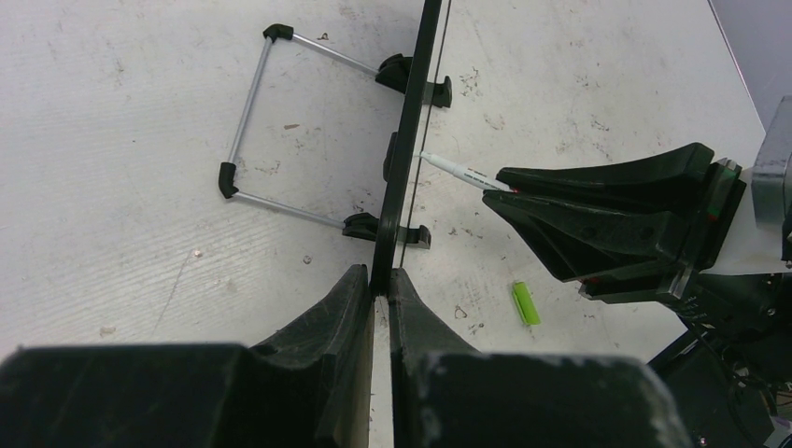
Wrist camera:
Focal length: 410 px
**If you crop this photo a little at a time from the top edge, which of the green marker near (x=520, y=294) or the white marker near (x=463, y=173) gets cut off first?**
The white marker

**To fix the centring error on the green marker near (x=520, y=294), should the camera be rotated left or right?**
Right

**Dragging the green marker near (x=520, y=294) to the left in the image: toward the centre or away from the centre?**
Toward the centre

